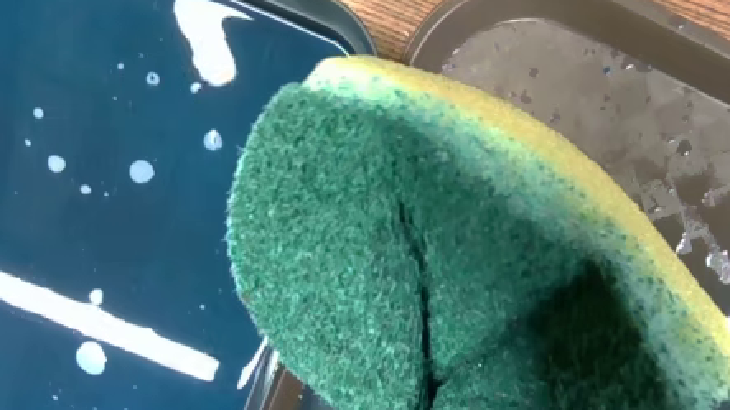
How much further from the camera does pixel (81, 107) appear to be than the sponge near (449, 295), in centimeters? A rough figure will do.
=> ~13 centimeters
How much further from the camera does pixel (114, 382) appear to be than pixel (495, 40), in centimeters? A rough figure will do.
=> ~4 centimeters
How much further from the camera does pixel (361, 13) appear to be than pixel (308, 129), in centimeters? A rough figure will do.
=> ~11 centimeters
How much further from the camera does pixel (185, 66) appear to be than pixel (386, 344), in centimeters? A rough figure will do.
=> ~12 centimeters
